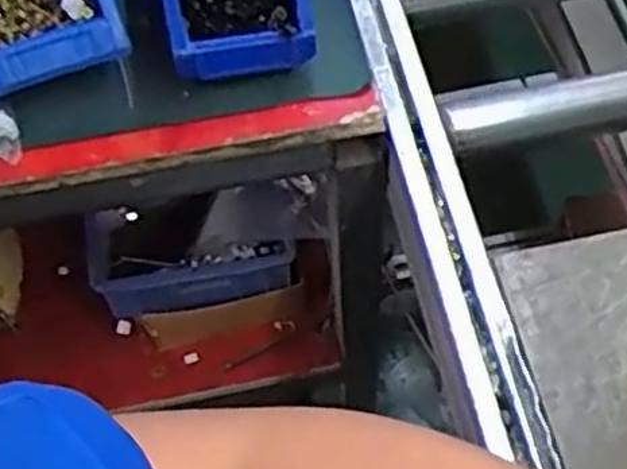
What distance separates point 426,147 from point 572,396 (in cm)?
21.7

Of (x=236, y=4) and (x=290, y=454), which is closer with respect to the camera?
(x=290, y=454)

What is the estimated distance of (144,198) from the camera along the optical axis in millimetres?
662

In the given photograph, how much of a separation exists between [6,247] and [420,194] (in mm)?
582

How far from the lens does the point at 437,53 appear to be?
1.098m

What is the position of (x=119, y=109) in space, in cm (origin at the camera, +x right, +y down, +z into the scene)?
(-13.8, -8.8, 64.2)

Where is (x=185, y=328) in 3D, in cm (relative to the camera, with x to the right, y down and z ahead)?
(-14.1, 10.4, 97.0)

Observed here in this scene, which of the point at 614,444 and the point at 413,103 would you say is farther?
the point at 413,103

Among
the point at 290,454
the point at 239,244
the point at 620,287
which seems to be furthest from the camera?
the point at 239,244

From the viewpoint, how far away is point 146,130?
631 millimetres

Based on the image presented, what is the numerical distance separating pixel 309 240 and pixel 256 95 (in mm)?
274

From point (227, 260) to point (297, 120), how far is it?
312mm

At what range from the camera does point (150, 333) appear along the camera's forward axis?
0.965 metres

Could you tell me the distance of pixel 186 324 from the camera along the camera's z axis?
3.171ft

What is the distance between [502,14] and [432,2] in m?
0.366

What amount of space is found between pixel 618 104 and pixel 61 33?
421mm

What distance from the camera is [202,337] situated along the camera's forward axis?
985 mm

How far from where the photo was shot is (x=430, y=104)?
26.05 inches

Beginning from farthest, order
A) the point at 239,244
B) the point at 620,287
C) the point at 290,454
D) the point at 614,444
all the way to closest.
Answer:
the point at 239,244 > the point at 620,287 > the point at 614,444 > the point at 290,454

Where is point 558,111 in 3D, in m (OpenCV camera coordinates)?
(0.193, -0.096, 0.692)

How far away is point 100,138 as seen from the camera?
2.079ft

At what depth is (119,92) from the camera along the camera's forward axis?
65.0 centimetres

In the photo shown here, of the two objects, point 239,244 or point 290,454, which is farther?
point 239,244
